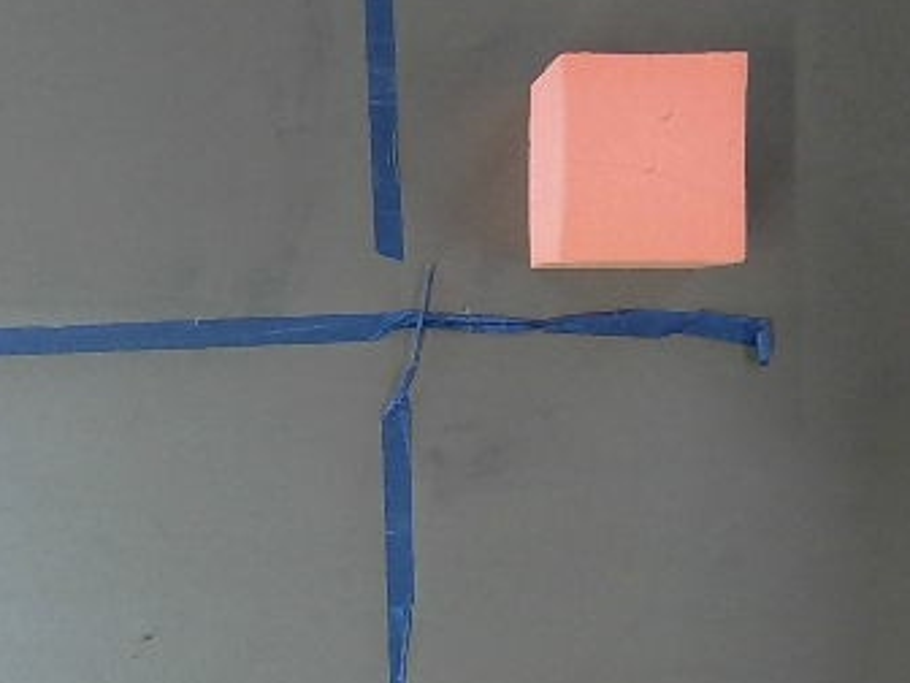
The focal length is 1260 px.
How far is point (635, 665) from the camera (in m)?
0.47
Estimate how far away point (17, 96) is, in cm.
43.5
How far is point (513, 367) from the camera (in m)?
0.45
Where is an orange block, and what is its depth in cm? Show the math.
Position in the image: (635, 134)
Edge pixels: (637, 55), (637, 266)
Size in the image = 266 - 55 = 211 px
Actual size ~ 6.3 cm
Depth = focal length * actual size / size in the image = 1260 * 6.3 / 211 = 37.6 cm
